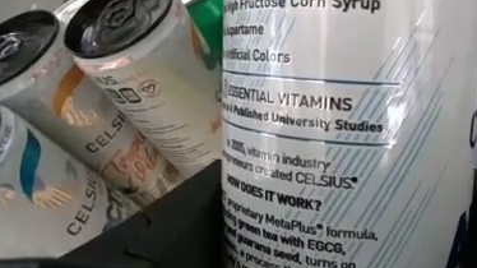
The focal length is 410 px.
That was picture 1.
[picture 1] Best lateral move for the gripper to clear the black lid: right.
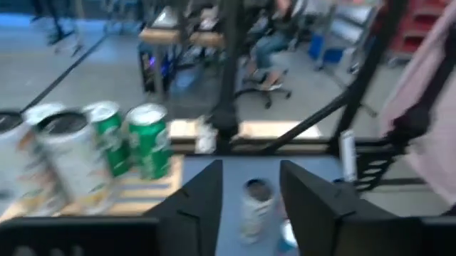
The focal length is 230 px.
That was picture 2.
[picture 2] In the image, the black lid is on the left.
